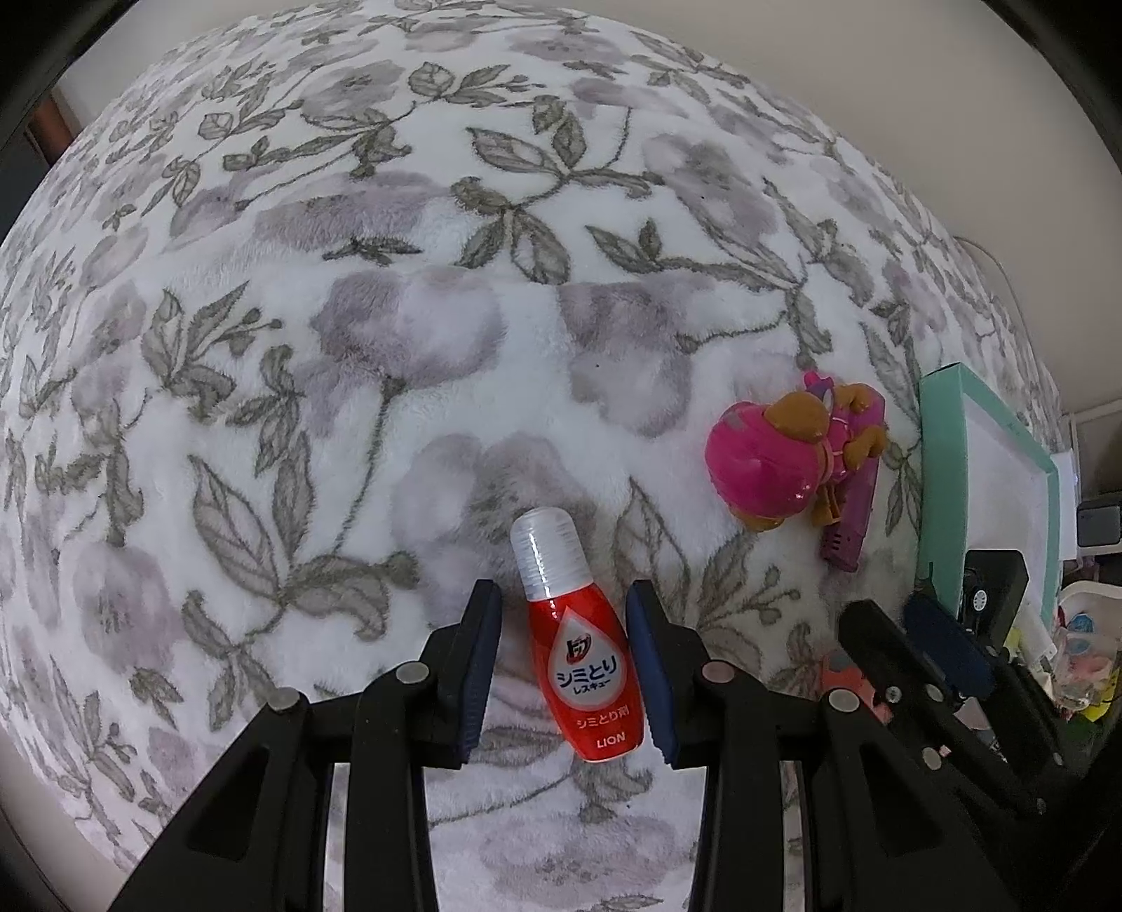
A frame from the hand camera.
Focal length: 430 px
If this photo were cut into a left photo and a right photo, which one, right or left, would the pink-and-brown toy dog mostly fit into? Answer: right
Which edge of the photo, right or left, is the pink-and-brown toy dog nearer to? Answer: right
